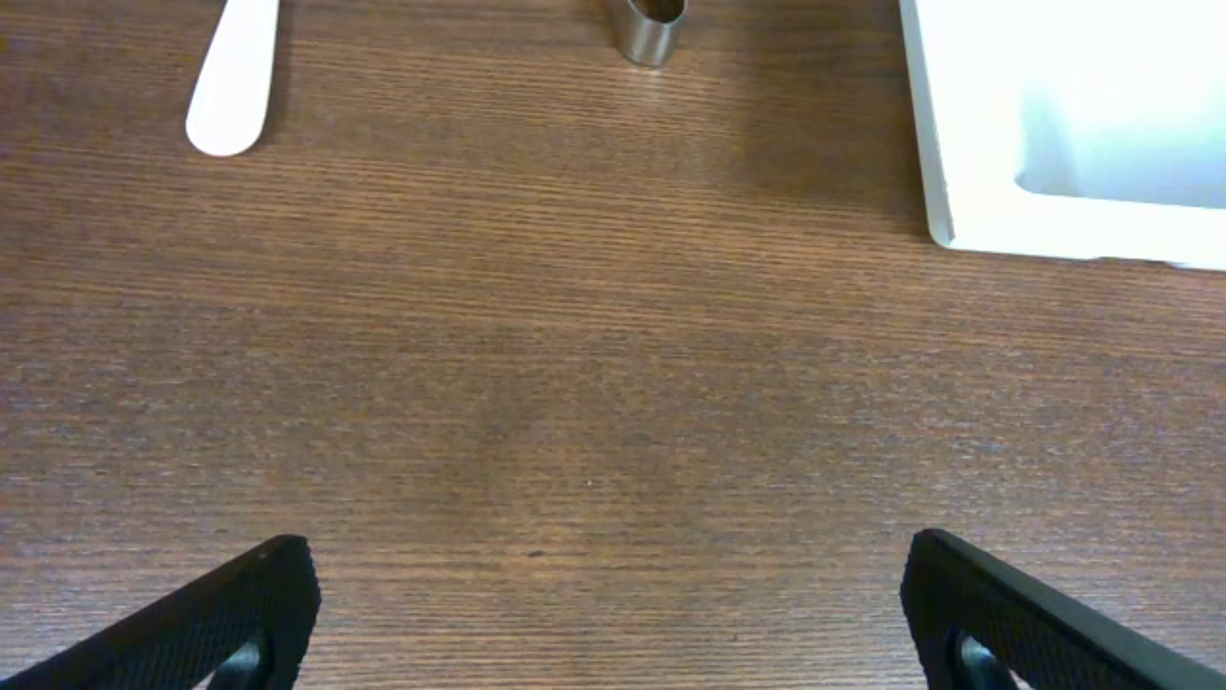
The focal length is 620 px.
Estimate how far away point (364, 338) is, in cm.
17.8
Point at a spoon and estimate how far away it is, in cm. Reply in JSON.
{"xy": [227, 112], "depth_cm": 19.1}
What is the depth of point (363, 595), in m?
0.159
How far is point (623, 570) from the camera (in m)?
0.166
